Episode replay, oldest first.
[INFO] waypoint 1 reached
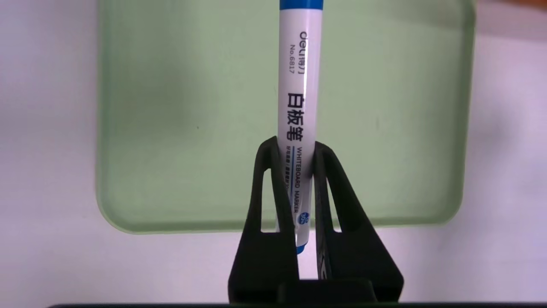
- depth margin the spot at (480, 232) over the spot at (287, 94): 250 mm
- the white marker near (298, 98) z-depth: 94 mm
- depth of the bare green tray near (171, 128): 254 mm
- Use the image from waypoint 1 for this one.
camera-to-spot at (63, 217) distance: 242 mm
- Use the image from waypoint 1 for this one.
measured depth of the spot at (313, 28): 86 mm
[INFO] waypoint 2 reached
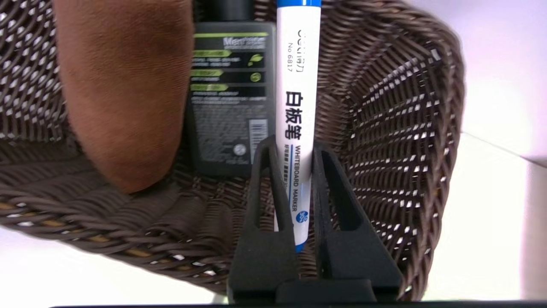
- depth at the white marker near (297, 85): 102 mm
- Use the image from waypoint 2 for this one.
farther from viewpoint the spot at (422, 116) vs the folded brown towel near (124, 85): the spot at (422, 116)
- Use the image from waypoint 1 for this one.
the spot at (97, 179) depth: 246 mm
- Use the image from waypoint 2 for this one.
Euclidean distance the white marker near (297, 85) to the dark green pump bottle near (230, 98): 80 mm
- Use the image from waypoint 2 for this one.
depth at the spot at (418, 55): 190 mm
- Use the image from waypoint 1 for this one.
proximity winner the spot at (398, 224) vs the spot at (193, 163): the spot at (193, 163)
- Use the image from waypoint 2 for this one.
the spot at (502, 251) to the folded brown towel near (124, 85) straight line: 356 mm
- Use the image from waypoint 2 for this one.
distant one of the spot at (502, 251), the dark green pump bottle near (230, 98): the spot at (502, 251)
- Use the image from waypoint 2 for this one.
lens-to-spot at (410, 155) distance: 180 mm
